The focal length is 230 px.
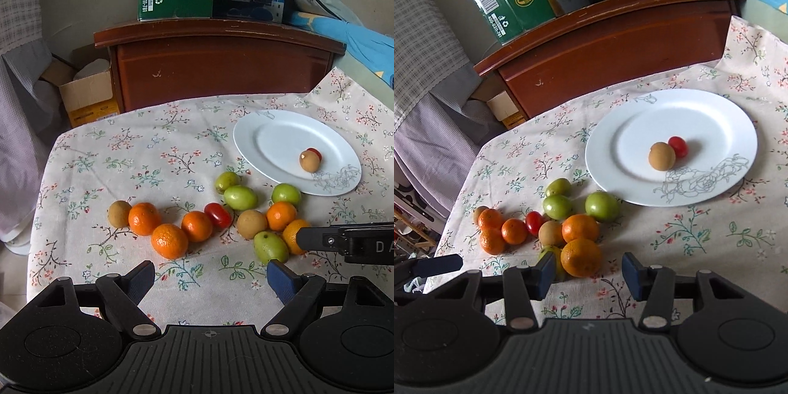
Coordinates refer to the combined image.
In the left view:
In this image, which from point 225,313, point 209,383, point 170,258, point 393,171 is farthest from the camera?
point 393,171

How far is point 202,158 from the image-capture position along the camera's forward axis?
0.298 m

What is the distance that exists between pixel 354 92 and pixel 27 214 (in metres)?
0.798

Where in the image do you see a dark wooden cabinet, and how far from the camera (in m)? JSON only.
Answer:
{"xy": [220, 60], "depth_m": 0.349}

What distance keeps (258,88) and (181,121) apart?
18.3 cm

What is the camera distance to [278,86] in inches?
16.31

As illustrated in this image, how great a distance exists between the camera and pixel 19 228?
457 mm

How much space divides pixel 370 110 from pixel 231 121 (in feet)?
0.921

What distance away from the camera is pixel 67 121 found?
1.584ft

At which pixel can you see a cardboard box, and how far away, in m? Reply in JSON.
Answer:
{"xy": [89, 97], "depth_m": 0.440}

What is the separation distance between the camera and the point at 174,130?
1.117 ft

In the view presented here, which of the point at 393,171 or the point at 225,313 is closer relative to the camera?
the point at 225,313

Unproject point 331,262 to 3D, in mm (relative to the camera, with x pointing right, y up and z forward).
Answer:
(136, -66, 194)

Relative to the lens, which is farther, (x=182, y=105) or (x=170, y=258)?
(x=182, y=105)

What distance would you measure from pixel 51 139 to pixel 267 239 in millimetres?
526

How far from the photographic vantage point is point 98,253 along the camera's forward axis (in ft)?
0.675

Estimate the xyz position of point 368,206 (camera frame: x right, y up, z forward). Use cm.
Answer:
(23.3, -0.9, 24.4)

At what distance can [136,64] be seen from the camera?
319mm

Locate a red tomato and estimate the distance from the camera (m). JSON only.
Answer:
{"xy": [217, 215], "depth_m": 0.220}

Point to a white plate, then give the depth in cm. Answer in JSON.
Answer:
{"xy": [274, 133], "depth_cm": 33.7}

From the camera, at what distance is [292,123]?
35.7 centimetres
